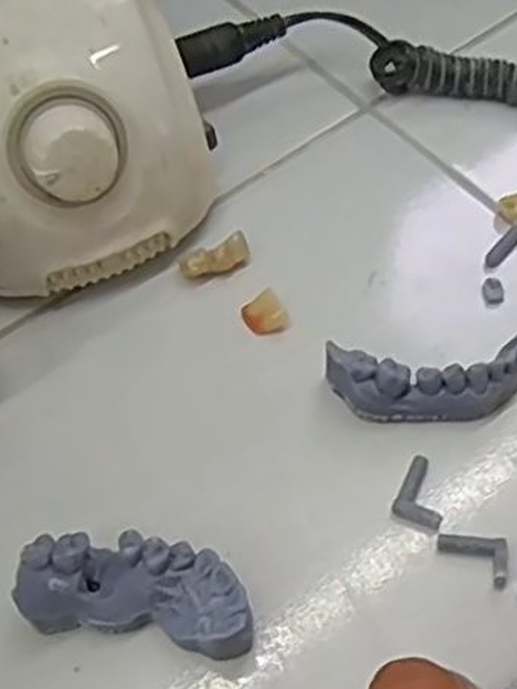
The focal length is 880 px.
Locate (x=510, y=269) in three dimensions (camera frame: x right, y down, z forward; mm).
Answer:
(91, -27, 322)

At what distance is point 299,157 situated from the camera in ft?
1.184

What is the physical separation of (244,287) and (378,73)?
0.113 metres

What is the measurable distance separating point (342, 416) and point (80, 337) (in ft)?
0.318

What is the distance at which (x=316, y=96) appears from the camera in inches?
14.90

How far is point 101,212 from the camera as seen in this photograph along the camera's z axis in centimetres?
30.3

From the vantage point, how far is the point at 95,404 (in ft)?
0.977

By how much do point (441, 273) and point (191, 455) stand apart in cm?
11.5

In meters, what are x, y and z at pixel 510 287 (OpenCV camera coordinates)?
(0.090, -0.020, 0.318)

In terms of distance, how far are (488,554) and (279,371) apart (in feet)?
0.305

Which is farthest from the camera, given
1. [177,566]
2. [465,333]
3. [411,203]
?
[411,203]

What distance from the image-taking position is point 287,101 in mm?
377

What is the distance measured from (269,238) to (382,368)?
7.9 centimetres

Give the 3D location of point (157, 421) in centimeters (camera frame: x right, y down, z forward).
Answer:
(-3.4, 2.6, 29.6)

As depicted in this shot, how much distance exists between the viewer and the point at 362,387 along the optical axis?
0.923ft

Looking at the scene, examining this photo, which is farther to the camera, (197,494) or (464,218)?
(464,218)

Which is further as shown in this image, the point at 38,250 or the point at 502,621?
the point at 38,250

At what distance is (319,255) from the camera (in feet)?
1.084

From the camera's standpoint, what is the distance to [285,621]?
256 millimetres

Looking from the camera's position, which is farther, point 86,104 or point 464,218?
point 464,218

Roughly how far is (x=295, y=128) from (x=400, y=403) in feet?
0.463

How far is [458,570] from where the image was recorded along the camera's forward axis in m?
0.262

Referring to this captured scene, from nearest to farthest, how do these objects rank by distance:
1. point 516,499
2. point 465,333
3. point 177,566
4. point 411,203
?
point 177,566 < point 516,499 < point 465,333 < point 411,203
